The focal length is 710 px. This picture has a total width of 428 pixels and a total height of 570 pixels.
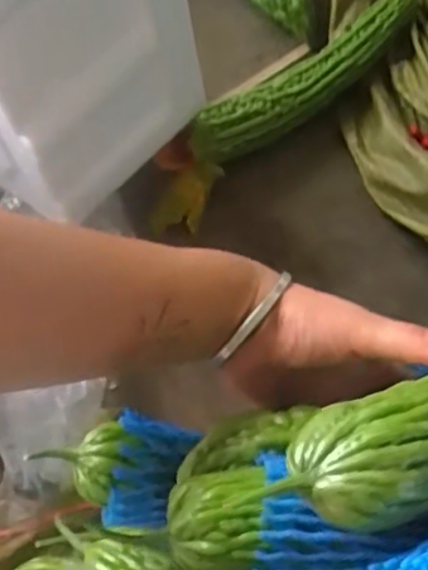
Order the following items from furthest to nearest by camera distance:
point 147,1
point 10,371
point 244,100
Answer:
1. point 244,100
2. point 147,1
3. point 10,371

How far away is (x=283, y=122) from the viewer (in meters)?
0.593

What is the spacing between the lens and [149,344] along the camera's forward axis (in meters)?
0.337

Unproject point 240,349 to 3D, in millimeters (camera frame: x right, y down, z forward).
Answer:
(14, 34, 368)

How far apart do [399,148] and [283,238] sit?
119mm

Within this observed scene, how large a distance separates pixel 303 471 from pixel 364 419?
32 mm

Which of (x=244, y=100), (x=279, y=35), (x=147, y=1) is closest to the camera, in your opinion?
(x=147, y=1)

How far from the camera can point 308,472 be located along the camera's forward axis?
0.265 m

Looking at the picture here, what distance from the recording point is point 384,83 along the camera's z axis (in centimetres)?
62.5

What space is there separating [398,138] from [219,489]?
0.381 meters

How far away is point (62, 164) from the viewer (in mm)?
458

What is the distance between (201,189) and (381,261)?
158mm

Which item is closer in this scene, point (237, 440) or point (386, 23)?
point (237, 440)

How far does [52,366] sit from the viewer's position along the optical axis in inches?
11.87

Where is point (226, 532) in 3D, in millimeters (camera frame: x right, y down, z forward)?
(5, 105, 303)

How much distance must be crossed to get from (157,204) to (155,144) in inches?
2.72

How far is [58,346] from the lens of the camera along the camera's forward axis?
29.0cm

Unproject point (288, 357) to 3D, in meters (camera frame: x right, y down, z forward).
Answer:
(0.038, 0.037, 0.364)

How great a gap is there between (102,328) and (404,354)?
0.146m

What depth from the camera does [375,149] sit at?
59.4 cm

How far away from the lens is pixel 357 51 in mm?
615

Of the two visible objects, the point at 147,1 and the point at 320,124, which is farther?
the point at 320,124

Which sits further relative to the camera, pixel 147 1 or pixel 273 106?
pixel 273 106
